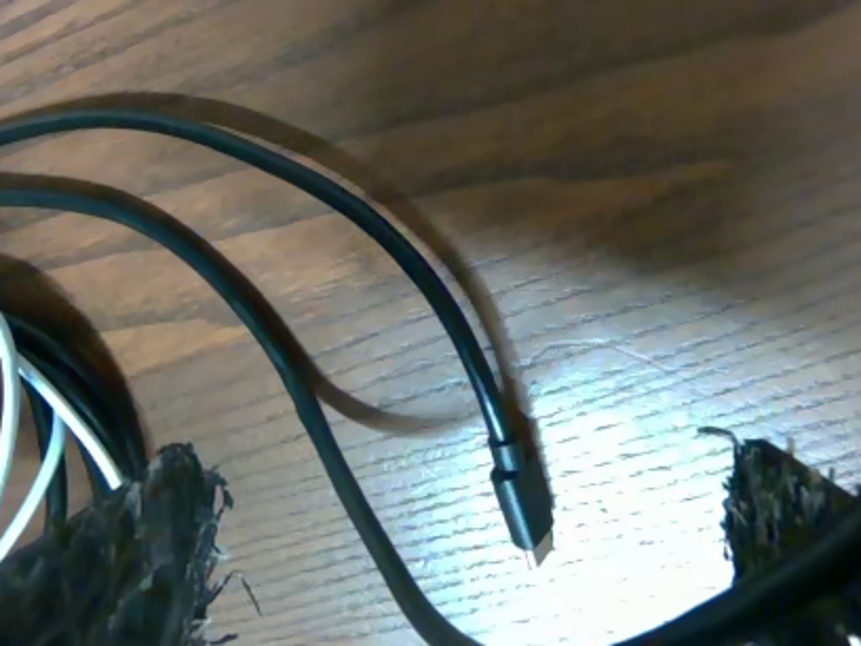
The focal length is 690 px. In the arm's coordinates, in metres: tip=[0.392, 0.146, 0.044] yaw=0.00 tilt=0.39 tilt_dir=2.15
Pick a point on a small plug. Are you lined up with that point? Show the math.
Small plug: at (520, 480)
Spot straight below the gripper: (507, 408)
Error right in the image ≈ 0.003 m
Error up in the image ≈ -0.015 m
Image right, in the arm's axes = (cos(yaw), sin(yaw)) = (cos(0.00), sin(0.00)) = (1.000, 0.000)
Image up, in the arm's axes = (-sin(yaw), cos(yaw)) = (0.000, 1.000)
Move = error right × image right + error up × image up = 0.003 × (1.000, 0.000) + (-0.015) × (0.000, 1.000) = (0.003, -0.015) m
Goal = tip + move = (0.392, 0.146) + (0.003, -0.015) = (0.395, 0.131) m
Length of the move = √(0.003² + (-0.015)²) = 0.015 m
Lined up (within 0.02 m)? 0.015 < 0.02, so yes
